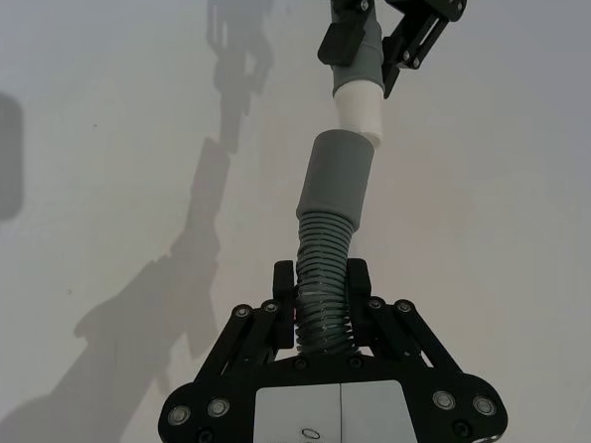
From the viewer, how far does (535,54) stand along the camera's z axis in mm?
405

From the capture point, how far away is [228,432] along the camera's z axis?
0.314ft

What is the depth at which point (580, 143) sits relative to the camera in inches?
15.90

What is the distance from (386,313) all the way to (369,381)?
3.9cm

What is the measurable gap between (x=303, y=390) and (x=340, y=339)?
0.045 meters

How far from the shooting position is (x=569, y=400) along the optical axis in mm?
386

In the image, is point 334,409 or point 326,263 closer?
point 334,409

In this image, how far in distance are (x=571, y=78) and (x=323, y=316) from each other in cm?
42.8

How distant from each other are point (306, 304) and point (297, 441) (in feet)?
0.209

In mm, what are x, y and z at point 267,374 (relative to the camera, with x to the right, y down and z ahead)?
(-8, 44, 112)

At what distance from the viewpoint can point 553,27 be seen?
1.340 feet

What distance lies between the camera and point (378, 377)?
0.364 feet

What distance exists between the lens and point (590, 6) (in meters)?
0.411

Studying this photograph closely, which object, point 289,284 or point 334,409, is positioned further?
point 289,284

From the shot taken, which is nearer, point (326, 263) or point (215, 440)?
point (215, 440)

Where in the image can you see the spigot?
[360,104]

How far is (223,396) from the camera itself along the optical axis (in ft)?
0.345

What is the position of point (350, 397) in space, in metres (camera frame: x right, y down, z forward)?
(0.015, 0.048, 0.104)

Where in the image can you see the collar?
(337, 179)
